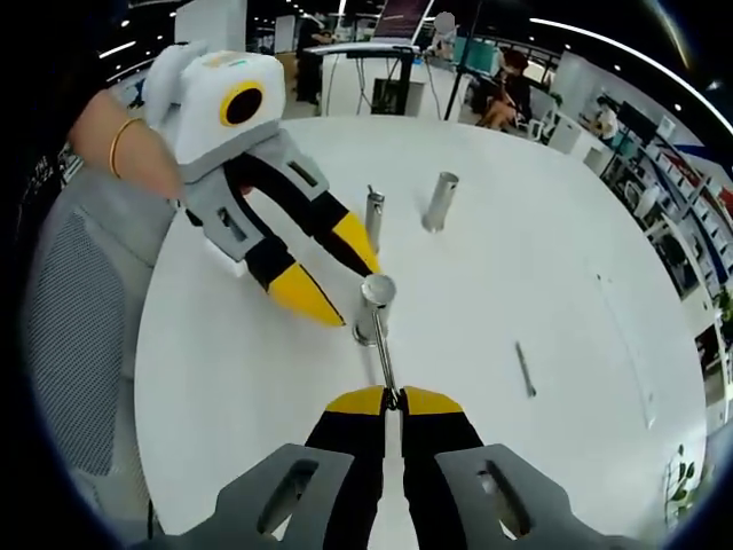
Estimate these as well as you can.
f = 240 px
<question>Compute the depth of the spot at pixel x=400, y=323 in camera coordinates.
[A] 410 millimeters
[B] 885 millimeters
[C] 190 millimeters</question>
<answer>[C] 190 millimeters</answer>
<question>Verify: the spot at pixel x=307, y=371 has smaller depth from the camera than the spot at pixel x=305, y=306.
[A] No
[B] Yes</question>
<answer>[A] No</answer>
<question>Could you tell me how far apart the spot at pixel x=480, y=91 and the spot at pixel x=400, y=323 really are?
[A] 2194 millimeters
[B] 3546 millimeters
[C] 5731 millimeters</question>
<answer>[B] 3546 millimeters</answer>
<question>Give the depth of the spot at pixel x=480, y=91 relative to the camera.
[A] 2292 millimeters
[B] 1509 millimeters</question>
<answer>[A] 2292 millimeters</answer>
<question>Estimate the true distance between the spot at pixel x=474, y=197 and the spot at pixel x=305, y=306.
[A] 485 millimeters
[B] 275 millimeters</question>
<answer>[B] 275 millimeters</answer>
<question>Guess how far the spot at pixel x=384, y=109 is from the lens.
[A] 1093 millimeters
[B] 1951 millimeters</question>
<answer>[B] 1951 millimeters</answer>
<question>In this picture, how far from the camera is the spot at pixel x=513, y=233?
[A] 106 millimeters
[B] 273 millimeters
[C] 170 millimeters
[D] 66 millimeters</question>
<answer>[B] 273 millimeters</answer>
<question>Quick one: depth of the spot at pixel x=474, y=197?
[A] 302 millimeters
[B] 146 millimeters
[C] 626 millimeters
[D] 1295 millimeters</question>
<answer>[A] 302 millimeters</answer>
